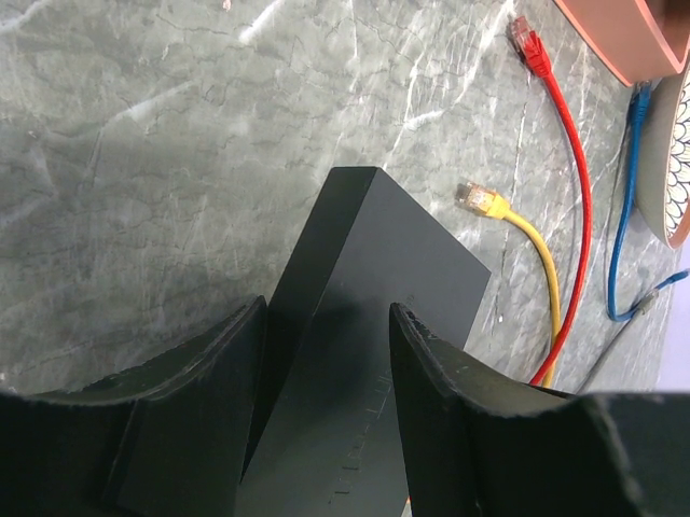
[INFO] nearer item, the spot at pixel (583, 311) vs the switch at pixel (401, 259): switch at pixel (401, 259)
[INFO] the spot at pixel (134, 203) distance to camera (cm): 12.0
[INFO] camera distance the spot at pixel (584, 97) minus the spot at pixel (56, 251) (cm): 21.0
[INFO] far object the spot at pixel (685, 302) vs the spot at pixel (385, 448): spot at pixel (685, 302)
[INFO] the spot at pixel (422, 198) observed depth (cm): 20.6
